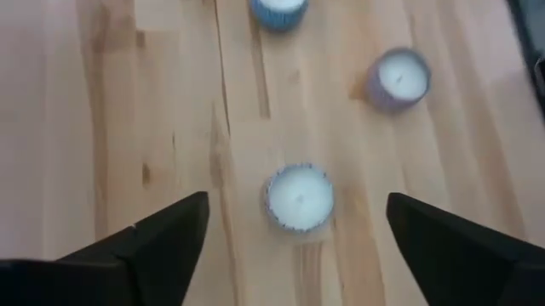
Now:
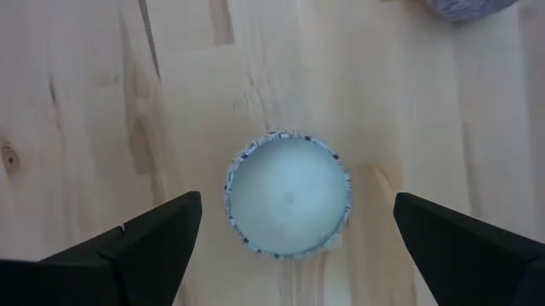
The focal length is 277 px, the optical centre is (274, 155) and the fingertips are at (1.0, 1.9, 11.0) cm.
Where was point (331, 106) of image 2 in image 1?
[324, 154]
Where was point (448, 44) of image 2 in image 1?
[388, 126]
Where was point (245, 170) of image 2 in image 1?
[276, 183]
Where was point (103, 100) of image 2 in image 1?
[198, 144]
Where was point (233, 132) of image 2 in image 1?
[267, 166]
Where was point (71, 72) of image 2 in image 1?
[183, 128]
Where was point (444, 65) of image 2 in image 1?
[387, 137]
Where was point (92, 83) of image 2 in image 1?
[193, 135]
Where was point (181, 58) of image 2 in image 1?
[242, 123]
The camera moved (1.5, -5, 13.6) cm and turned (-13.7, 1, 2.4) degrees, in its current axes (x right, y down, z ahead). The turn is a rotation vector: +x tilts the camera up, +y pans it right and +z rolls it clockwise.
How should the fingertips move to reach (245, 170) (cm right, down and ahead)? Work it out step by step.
In image 1: (276, 183)
Lens distortion: small
With the camera's turn undone = (276, 183) rotated by (13.7, -1, -2.4) degrees = (271, 116)
Shift in y = 116 − 170 = -54 px
Pixels from centre = 116 − 155 = -39 px
Depth = (focal length × move down − pixels from centre × move ahead) / shift = (277 × (-5) − (-39) × 13.6) / (-54) = (-1385 − (-530.4)) / (-54) = -854.6 / (-54) = 15.8 cm
Right of the camera = (x − centre x) × depth / focal length = (245 − 274) × 15.8 / 277 = -1.7 cm
Down from the camera = (y − centre y) × depth / focal length = (170 − 155) × 15.8 / 277 = 0.9 cm
From the fingertips = (right, down, depth) − fingertips = (-1.7, 0.9, 15.8) − (1.0, 1.9, 11.0) = (-2.7, -1.0, 4.8) cm
Would closing now pinch that exact spot? no
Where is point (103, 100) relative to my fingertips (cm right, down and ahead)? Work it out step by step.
In image 1: (198, 144)
Lens distortion: small
With the camera's turn undone = (198, 144) rotated by (13.7, -1, -2.4) degrees = (188, 79)
Shift in x = 188 − 103 = 85 px
Pixels from centre = 188 − 274 = -86 px
Depth = (focal length × move right − pixels from centre × move ahead) / shift = (277 × 1.5 − (-86) × 13.6) / 85 = (415.5 − (-1169.6)) / 85 = 1585.1 / 85 = 18.6 cm
Right of the camera ≈ -11.6 cm
Down from the camera ≈ -3.7 cm
From the fingertips = (right, down, depth) − fingertips = (-11.6, -3.7, 18.6) − (1.0, 1.9, 11.0) = (-12.6, -5.6, 7.6) cm
Would closing now pinch that exact spot? no
